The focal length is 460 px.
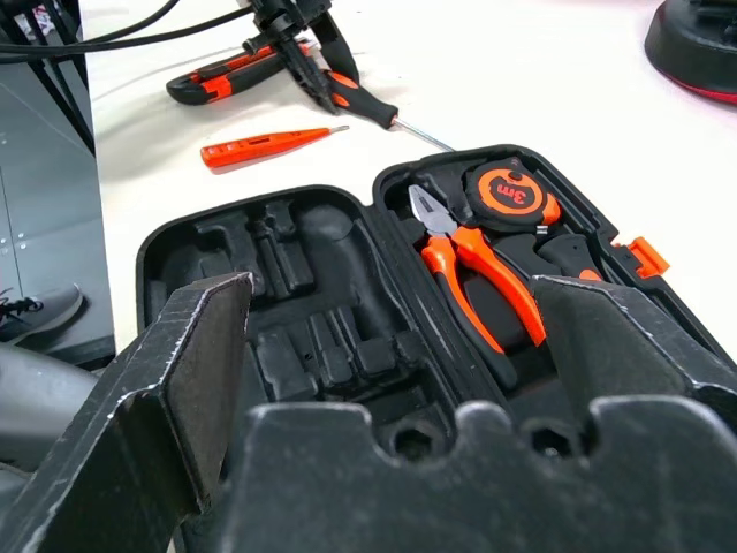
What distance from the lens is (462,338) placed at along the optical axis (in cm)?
24.0

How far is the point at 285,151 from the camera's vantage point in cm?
37.0

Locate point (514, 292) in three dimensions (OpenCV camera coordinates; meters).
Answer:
(0.087, 0.010, 0.264)

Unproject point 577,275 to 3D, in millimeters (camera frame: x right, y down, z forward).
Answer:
(127, 1, 272)

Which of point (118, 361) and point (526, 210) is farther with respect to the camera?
point (526, 210)

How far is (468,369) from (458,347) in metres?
0.012

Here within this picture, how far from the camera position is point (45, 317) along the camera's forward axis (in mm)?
953

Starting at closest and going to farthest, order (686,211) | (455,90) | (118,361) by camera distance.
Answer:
1. (118,361)
2. (686,211)
3. (455,90)

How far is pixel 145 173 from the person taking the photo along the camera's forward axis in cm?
35.1

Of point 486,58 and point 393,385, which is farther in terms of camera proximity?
point 486,58

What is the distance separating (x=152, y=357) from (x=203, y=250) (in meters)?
0.239

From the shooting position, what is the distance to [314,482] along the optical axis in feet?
0.143

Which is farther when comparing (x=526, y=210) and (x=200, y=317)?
(x=526, y=210)

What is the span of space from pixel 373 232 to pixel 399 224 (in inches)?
0.66

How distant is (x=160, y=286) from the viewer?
0.850 feet

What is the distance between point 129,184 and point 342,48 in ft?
0.690

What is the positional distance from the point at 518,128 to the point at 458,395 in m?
0.296

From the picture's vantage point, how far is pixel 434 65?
1.583 ft

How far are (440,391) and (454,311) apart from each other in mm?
46

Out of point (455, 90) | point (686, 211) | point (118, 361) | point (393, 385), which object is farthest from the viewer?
point (455, 90)

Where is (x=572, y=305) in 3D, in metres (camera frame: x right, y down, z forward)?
(0.038, 0.006, 0.083)

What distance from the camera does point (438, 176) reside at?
12.51 inches

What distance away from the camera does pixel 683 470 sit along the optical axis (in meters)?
0.044
